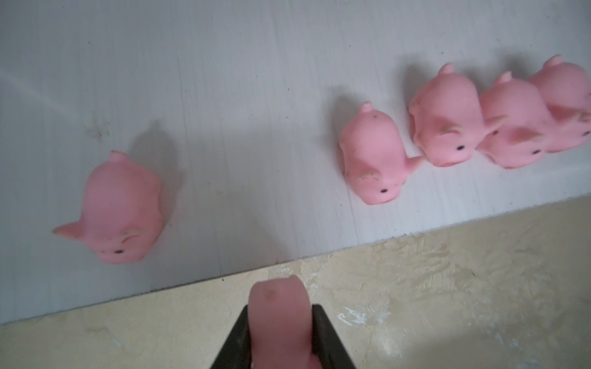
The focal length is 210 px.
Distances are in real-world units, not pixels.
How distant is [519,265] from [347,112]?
0.219 m

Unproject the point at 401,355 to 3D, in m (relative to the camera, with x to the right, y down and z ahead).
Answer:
(0.100, 0.141, 0.175)

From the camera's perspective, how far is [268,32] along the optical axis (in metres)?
0.132

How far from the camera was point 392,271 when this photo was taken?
0.600 ft

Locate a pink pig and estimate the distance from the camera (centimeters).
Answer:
(277,322), 7.9 centimeters

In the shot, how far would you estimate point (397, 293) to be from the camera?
0.593 ft

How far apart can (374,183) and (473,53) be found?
121 millimetres

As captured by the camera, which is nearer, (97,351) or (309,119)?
(309,119)

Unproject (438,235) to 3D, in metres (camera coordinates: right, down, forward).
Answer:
(0.142, 0.049, 0.189)

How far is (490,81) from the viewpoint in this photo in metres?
0.137

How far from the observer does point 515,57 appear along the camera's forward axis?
140 mm

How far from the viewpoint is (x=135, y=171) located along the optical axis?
9.9cm

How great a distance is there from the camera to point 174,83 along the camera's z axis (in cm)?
12.5

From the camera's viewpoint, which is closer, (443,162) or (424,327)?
(443,162)

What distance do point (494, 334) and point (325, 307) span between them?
15.1 cm

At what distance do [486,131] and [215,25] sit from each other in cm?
16.4

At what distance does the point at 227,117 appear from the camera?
4.88 inches

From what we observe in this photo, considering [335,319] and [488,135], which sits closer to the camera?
[488,135]
